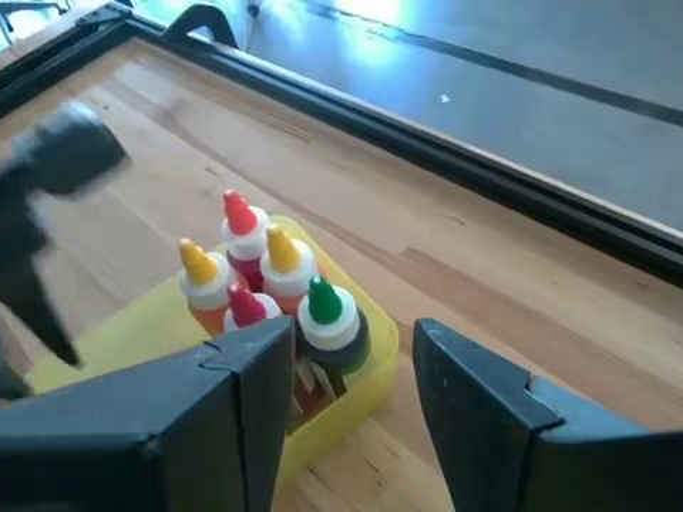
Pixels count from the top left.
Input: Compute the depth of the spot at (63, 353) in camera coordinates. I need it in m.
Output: 0.212 m.
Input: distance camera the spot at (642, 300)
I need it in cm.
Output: 30.0 cm.
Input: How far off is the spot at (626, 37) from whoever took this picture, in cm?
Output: 182.0 cm.
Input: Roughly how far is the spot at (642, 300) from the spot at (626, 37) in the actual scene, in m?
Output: 1.968 m.
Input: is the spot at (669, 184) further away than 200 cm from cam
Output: Nope.
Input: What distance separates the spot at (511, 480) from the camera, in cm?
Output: 6.5 cm.
